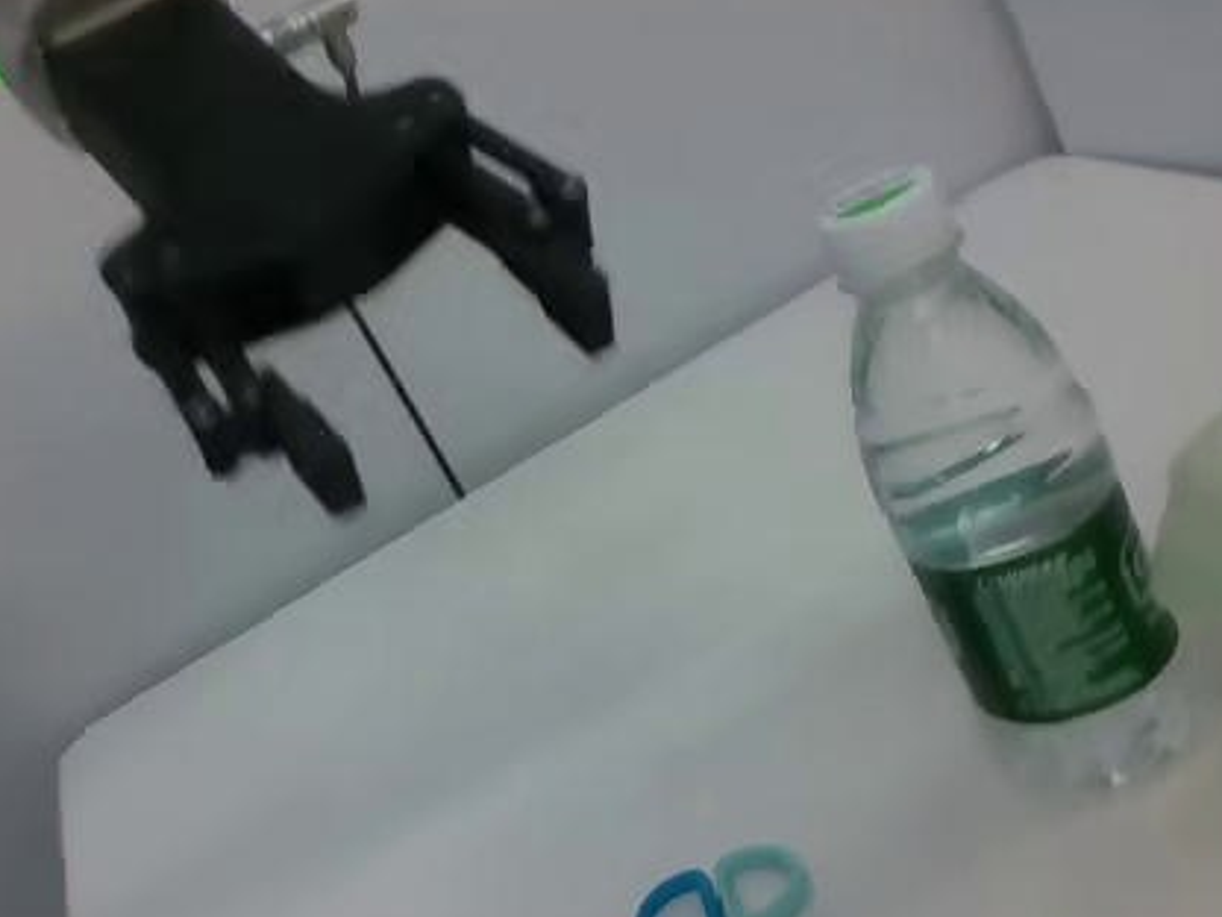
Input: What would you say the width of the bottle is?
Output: Close to 0.057 m.
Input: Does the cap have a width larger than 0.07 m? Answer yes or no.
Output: no
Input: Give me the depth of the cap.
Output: 0.431 m or so.
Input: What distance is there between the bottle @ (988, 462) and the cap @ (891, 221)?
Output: Somewhere around 0.067 m.
